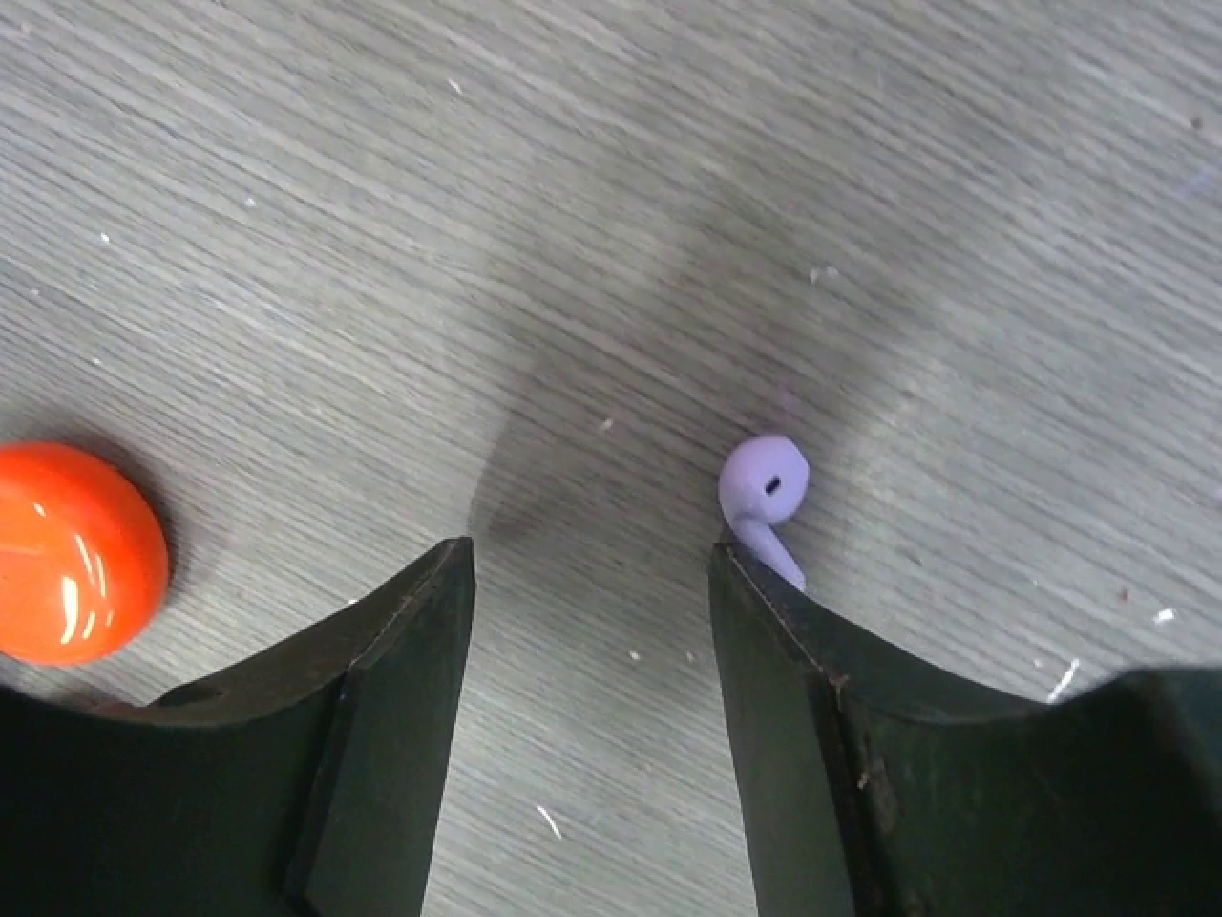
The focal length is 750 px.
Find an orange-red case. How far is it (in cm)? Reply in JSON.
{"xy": [75, 551], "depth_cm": 14.8}
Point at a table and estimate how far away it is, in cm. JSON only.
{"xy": [860, 191], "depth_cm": 12.7}
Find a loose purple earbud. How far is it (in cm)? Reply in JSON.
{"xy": [768, 493], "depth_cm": 14.2}
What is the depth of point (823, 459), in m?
0.142
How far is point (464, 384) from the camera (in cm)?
14.7
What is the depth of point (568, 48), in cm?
12.6
